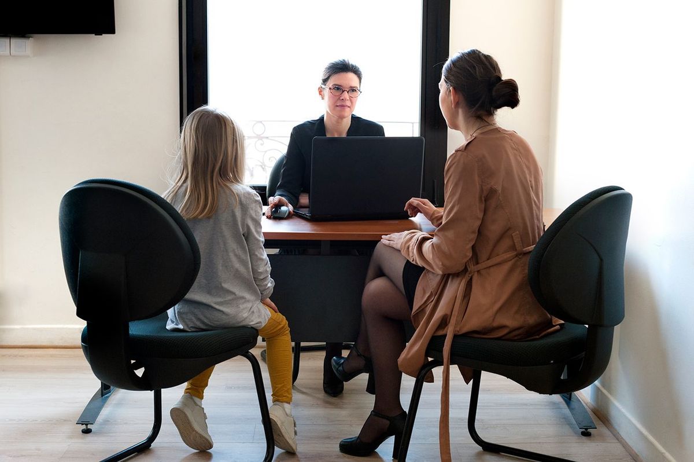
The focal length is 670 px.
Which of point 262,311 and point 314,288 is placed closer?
point 262,311

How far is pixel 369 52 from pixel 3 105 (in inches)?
67.5

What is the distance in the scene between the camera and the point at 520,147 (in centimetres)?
176

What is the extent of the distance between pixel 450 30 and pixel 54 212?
80.7 inches

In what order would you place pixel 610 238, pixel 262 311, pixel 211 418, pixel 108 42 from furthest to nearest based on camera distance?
pixel 108 42
pixel 211 418
pixel 262 311
pixel 610 238

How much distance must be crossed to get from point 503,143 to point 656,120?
2.02 ft

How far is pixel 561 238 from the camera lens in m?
1.58

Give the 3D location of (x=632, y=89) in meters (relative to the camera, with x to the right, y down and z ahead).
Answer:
(0.94, -0.47, 2.21)

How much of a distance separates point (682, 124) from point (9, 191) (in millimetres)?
2823

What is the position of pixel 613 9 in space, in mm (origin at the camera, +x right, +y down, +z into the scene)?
(959, -796, 2418)

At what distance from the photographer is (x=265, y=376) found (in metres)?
2.86

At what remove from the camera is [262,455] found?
6.93 feet

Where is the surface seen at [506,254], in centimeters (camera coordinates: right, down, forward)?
(41, 6, 172)

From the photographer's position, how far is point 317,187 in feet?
7.06

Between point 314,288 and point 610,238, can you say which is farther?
point 314,288

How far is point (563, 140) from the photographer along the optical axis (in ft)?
9.71

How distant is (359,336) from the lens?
7.53 feet

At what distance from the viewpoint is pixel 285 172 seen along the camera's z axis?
2824 millimetres

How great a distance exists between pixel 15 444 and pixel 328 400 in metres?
1.08

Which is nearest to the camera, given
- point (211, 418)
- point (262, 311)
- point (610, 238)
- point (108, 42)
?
point (610, 238)

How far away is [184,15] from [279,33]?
0.44 meters

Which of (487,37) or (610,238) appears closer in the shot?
(610,238)

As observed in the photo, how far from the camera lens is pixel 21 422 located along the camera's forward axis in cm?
233
